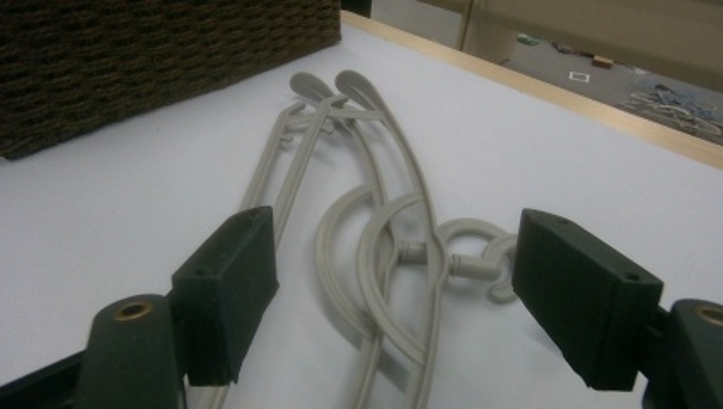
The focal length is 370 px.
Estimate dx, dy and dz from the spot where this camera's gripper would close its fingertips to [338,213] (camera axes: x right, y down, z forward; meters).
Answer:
(-0.024, 0.000, 0.135)

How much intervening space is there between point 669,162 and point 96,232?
0.454 metres

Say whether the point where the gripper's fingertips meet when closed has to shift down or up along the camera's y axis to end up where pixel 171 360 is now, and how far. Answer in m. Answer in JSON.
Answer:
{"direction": "down", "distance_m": 0.016}

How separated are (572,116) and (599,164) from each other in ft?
0.261

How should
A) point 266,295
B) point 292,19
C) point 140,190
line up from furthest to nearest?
point 292,19, point 140,190, point 266,295

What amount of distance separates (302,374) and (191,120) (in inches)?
10.29

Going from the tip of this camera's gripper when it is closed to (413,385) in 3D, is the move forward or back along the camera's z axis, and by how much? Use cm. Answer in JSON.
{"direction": "forward", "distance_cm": 6.2}

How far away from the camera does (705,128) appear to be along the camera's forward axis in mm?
1570

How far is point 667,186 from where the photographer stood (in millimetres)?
298

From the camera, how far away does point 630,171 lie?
31.1 cm

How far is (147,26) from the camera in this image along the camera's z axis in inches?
12.40

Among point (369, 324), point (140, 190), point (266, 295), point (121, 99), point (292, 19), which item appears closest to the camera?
point (266, 295)

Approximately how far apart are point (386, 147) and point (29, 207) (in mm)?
265

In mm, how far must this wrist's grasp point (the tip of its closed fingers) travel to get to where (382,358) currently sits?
103

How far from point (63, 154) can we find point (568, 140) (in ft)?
1.430

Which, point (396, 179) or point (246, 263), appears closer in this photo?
point (246, 263)

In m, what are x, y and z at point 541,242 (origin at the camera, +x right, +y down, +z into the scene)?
(0.045, 0.009, 0.091)

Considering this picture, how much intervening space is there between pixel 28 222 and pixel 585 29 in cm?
166.6

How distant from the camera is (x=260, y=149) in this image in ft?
1.029

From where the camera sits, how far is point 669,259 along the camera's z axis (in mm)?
242

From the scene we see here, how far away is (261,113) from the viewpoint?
356 mm

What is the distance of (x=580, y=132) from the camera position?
0.354 meters

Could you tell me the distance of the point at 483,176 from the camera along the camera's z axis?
0.979 feet

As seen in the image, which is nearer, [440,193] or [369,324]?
[369,324]

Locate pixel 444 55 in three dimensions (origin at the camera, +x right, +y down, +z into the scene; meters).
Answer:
(0.118, -0.211, 0.522)

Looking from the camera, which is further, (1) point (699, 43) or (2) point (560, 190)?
(1) point (699, 43)

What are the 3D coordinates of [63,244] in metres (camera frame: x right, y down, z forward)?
(-0.188, 0.025, 0.233)
